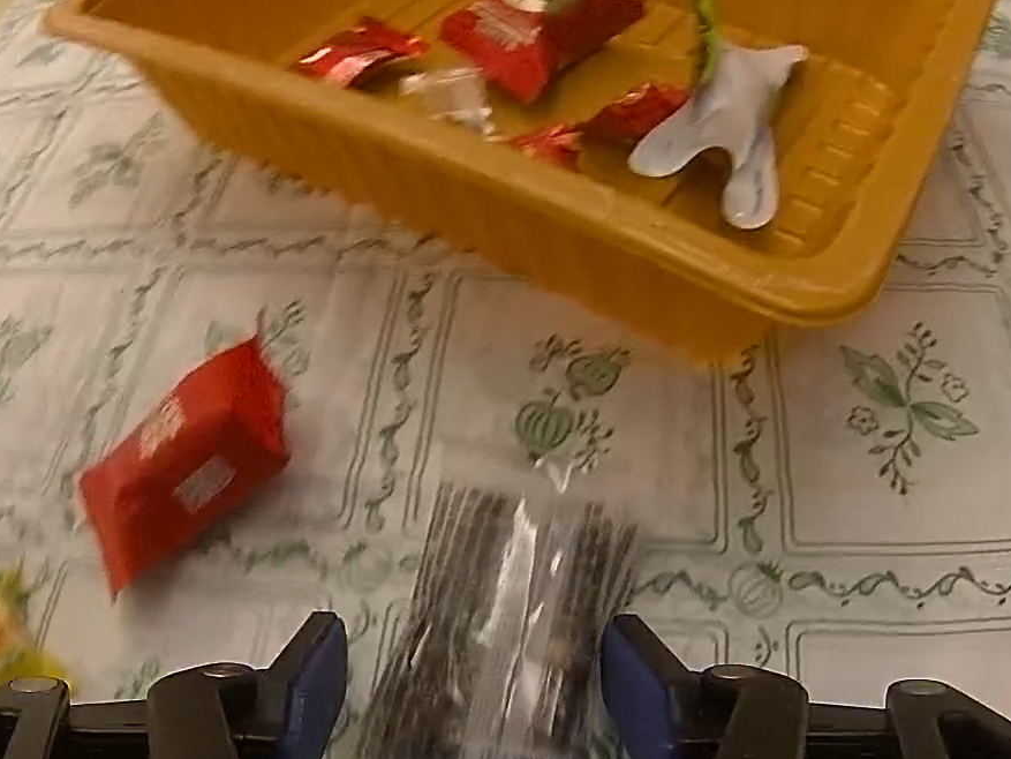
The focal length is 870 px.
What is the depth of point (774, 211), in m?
0.226
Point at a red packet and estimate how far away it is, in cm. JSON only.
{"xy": [208, 443], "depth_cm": 18.3}
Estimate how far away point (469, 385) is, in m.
0.219
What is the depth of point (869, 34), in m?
0.269
